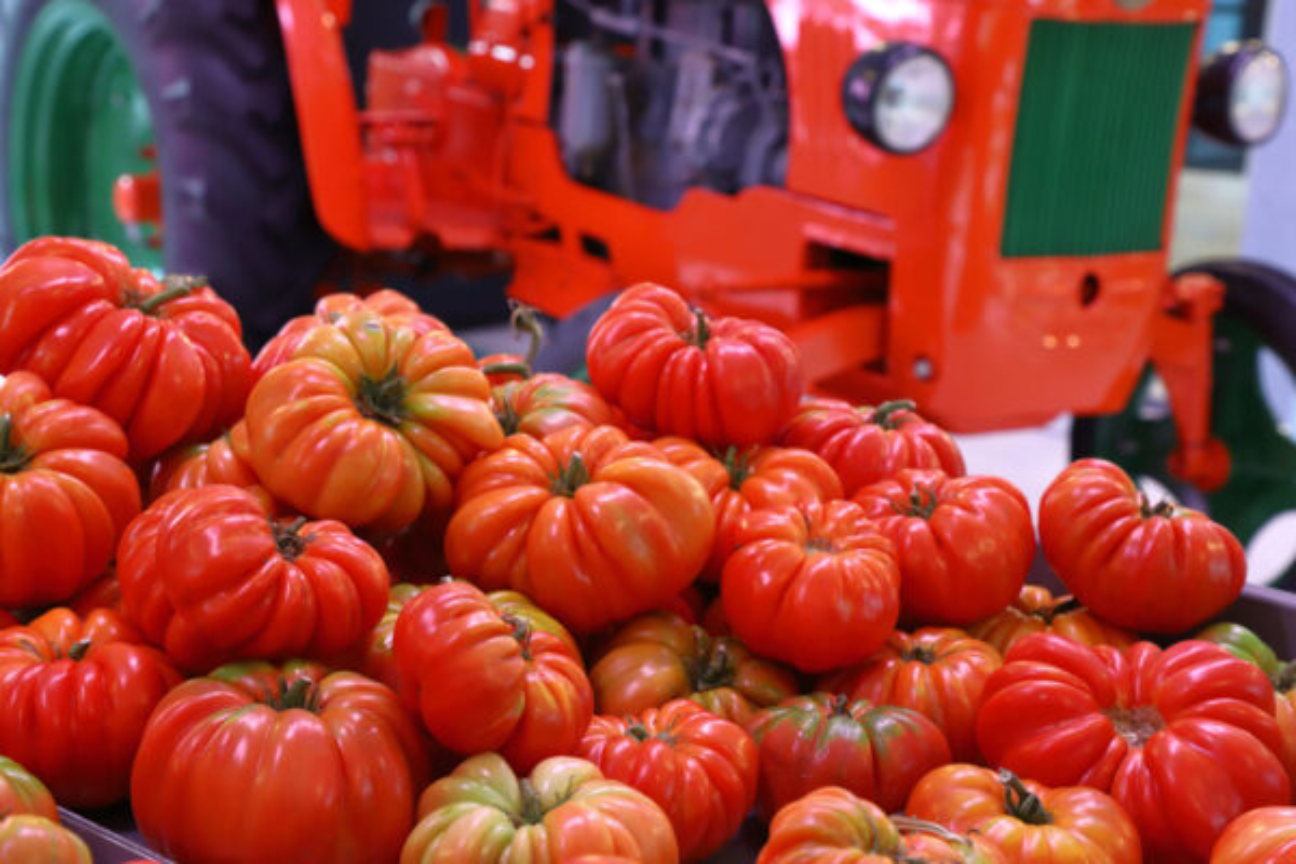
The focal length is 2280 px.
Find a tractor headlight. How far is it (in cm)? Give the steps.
Pixel: (899, 96)
Edges: (843, 89), (953, 102)
Size in the image = sqrt((953 - 843)^2 + (102 - 89)^2) = 111 px
Actual size ≈ 21.1 cm
Depth = focal length * actual size / size in the image = 2280 * 21.1 / 111 = 433.4 cm
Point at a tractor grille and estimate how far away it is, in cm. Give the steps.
Pixel: (1096, 137)
Edges: (1063, 253), (1126, 24)
Size in the image = sqrt((1126 - 1063)^2 + (253 - 24)^2) = 238 px
Actual size ≈ 48.3 cm
Depth = focal length * actual size / size in the image = 2280 * 48.3 / 238 = 462.7 cm
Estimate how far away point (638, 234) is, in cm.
521.1
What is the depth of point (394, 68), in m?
6.04
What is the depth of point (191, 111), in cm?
510.6
